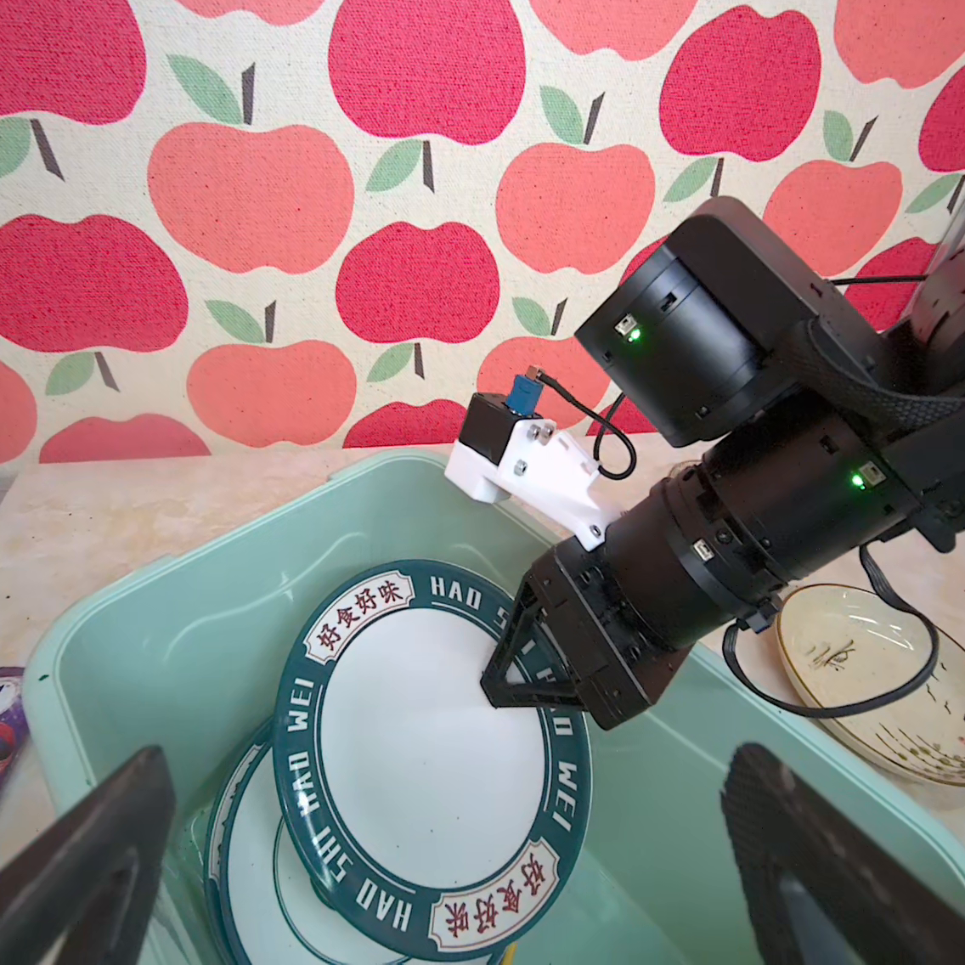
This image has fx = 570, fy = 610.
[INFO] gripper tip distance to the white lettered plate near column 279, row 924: 30.3 cm
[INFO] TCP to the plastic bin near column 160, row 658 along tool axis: 17.1 cm
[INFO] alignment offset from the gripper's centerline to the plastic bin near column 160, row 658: left 15.6 cm, then down 14.9 cm
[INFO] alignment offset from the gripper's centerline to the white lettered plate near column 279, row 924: left 9.1 cm, then down 26.8 cm
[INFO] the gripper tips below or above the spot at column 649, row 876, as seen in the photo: above
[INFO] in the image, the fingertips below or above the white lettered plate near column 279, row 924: above
